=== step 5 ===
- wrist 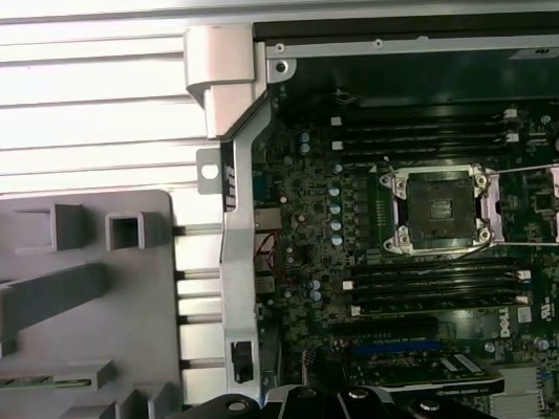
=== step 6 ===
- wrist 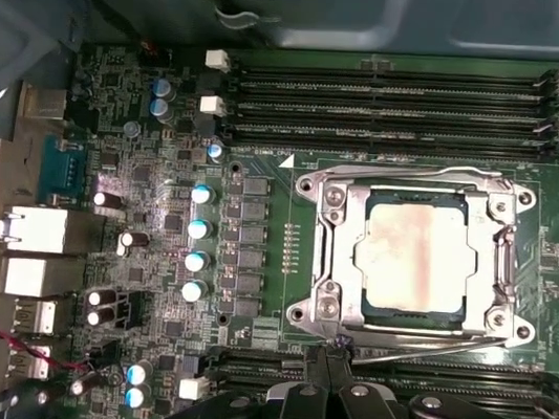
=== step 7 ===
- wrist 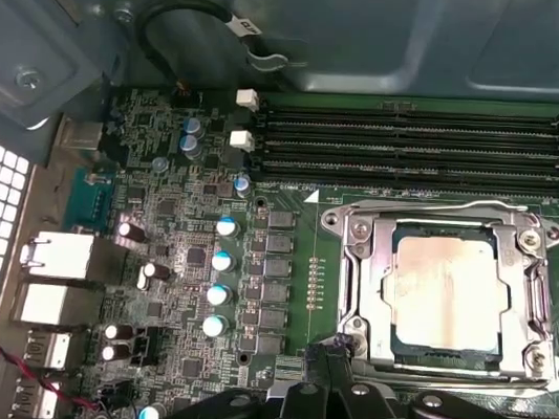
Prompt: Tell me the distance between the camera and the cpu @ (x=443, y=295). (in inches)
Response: 6.4 in

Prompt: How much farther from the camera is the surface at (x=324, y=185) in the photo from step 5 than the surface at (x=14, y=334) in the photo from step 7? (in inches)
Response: 7.6 in

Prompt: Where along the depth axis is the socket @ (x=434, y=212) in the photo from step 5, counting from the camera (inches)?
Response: 13.8 in

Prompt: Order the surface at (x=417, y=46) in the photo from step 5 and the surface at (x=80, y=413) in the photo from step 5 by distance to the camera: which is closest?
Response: the surface at (x=417, y=46) in the photo from step 5

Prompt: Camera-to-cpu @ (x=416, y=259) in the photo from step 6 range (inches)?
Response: 6.7 in

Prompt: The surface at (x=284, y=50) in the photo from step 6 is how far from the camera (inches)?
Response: 7.5 in

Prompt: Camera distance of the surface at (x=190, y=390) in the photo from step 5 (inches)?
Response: 14.8 in

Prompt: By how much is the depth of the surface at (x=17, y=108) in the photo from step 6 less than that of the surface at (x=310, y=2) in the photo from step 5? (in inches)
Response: 8.1 in

